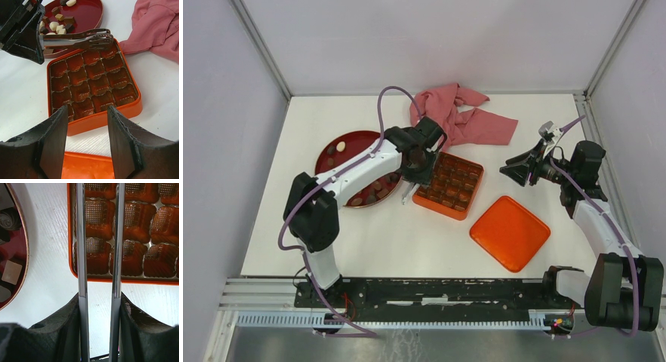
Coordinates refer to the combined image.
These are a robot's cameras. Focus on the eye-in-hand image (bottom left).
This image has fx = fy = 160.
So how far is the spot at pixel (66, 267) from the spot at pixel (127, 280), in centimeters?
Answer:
10.1 centimeters.
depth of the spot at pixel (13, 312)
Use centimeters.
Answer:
30.1 centimeters.
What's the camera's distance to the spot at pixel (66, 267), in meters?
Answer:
0.254 meters.
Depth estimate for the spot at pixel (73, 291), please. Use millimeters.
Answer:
275 millimeters.
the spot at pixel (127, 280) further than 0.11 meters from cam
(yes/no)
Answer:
Yes.
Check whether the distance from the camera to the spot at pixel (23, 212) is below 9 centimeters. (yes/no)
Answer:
No.
